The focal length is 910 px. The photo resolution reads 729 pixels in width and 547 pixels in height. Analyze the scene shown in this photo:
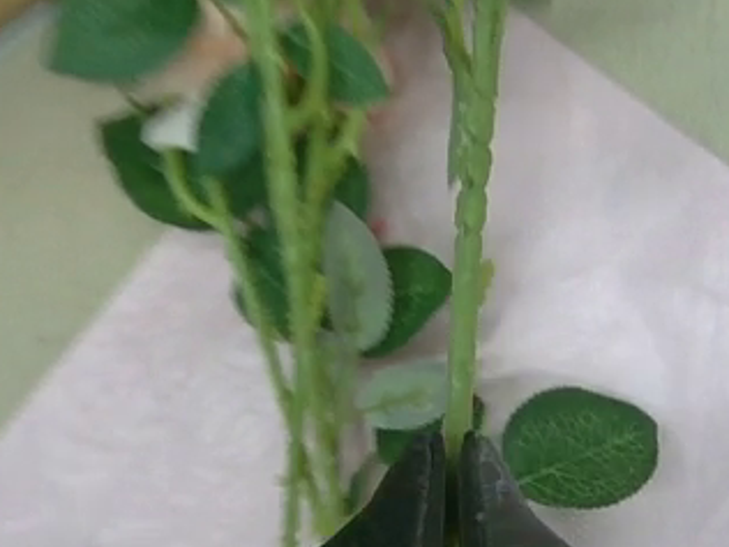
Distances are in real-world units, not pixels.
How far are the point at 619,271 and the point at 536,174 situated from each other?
0.038m

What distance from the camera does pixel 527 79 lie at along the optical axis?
10.82 inches

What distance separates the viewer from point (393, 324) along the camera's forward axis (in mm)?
246

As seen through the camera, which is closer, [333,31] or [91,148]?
[333,31]

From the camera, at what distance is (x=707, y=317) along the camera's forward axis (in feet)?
0.822

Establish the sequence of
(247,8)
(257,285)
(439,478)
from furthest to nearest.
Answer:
(257,285) > (247,8) > (439,478)

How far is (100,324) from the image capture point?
304mm

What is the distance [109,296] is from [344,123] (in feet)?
0.339

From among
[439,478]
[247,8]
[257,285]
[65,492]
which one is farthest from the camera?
[65,492]

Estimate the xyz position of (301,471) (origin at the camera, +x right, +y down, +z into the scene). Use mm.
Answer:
(-18, 57, 259)

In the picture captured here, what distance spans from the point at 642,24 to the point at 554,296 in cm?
8.5

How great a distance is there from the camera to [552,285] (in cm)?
26.4

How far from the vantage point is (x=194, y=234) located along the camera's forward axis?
298 mm

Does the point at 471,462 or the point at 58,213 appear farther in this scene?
the point at 58,213

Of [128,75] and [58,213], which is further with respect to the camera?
[58,213]

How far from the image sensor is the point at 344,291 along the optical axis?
248 mm

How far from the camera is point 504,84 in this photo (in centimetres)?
27.9

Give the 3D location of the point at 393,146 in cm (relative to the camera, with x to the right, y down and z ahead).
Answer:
(0.9, -3.8, 28.3)

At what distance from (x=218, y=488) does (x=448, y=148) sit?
0.413ft

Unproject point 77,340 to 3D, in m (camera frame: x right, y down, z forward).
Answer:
(-0.093, 0.022, 0.305)

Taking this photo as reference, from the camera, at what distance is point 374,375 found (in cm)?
24.7

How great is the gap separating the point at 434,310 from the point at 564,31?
0.317 feet

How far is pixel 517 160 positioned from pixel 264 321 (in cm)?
8.9
